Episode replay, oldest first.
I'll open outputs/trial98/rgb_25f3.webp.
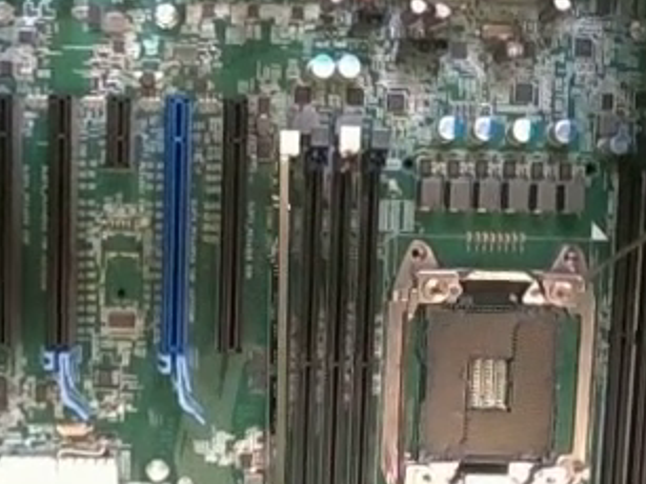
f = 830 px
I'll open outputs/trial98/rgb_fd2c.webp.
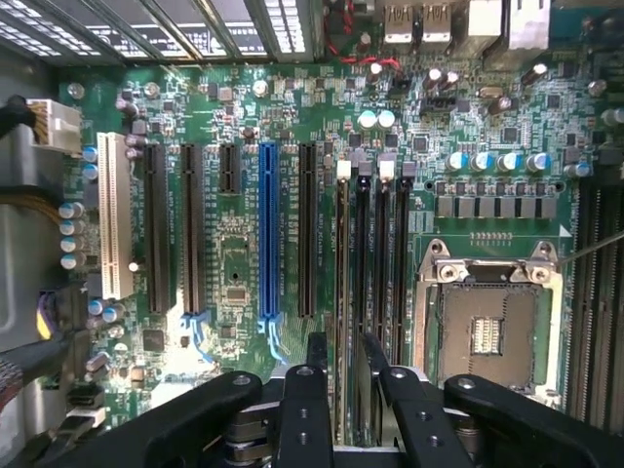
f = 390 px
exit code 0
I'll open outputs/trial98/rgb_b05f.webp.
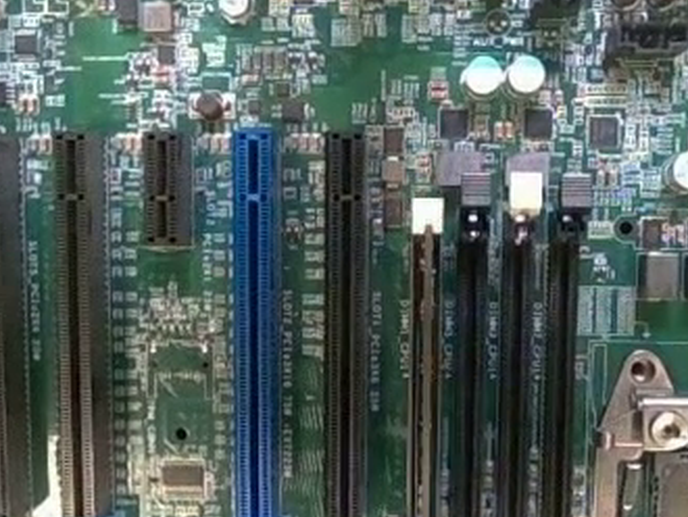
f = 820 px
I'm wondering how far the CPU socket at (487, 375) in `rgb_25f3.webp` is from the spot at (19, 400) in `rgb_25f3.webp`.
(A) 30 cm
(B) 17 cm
(B) 17 cm
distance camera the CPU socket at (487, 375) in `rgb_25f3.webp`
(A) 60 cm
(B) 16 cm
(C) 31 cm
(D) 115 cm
(C) 31 cm
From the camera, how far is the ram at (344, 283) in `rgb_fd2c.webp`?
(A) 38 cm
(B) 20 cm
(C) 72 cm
(B) 20 cm
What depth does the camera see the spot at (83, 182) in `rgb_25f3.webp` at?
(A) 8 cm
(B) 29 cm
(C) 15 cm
(B) 29 cm
